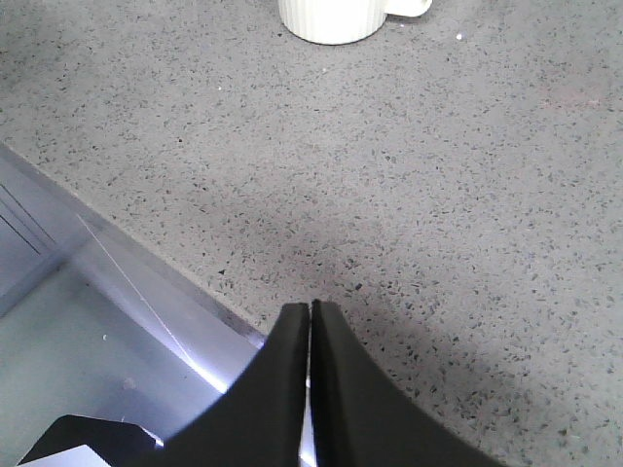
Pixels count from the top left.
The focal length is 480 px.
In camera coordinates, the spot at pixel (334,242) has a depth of 24 cm.
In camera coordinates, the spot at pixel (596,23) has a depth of 33 cm.
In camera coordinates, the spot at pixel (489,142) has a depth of 27 cm.
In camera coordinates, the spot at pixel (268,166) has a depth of 27 cm.
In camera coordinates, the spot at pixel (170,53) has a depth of 32 cm.
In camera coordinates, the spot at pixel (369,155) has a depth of 27 cm.
